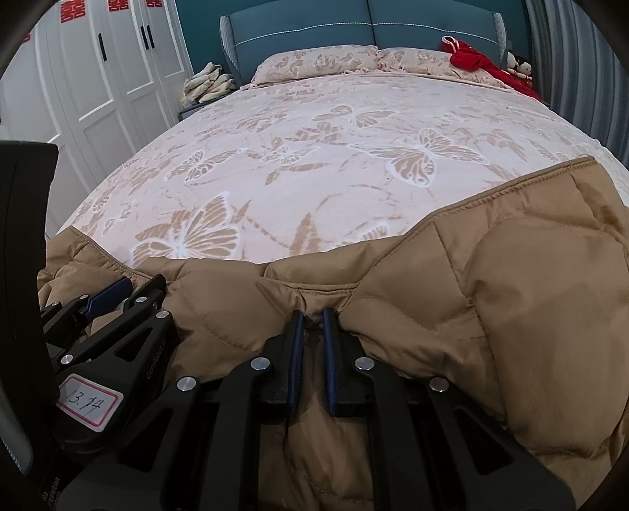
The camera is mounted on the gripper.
point column 168, row 362 range from camera: 0.082 m
point column 270, row 82 range from camera: 0.949 m
point column 385, row 233 range from camera: 0.162 m
point column 205, row 72 range from camera: 1.223 m
point column 422, row 366 range from camera: 0.078 m
point column 260, row 258 range from camera: 0.168 m
est. distance point column 260, row 258 to point column 385, row 233: 0.089 m
